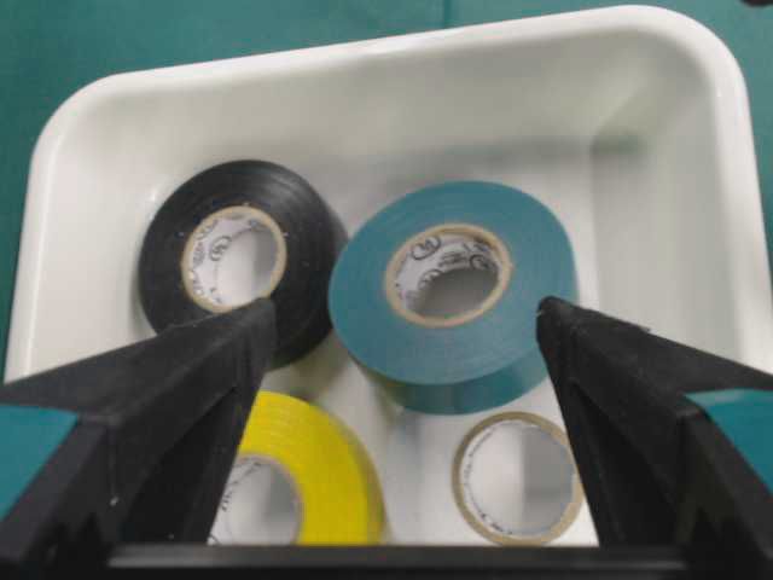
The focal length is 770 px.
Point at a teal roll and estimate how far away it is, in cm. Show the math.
Pixel: (471, 361)
Endpoints: (377, 378), (546, 208)
Size in the image = √((546 - 377)² + (378 - 208)²) = 240 px
Real size ≈ 6.8 cm
Depth = focal length × real size / size in the image = 770 × 6.8 / 240 = 21.8 cm
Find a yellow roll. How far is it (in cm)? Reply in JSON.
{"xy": [288, 431], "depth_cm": 23.2}
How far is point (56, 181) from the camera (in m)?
0.257
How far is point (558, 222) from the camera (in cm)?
21.6
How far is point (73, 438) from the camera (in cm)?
9.1
